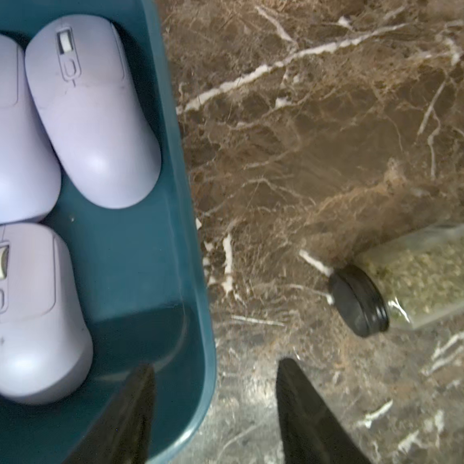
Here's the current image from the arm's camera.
Which sits closer to the frame's right border: the white mouse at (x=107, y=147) or the spice jar?
The spice jar.
If a sheet slid horizontally across the camera's lens and covered the white mouse before the spice jar, which side did it come in from, right or left?
Left.
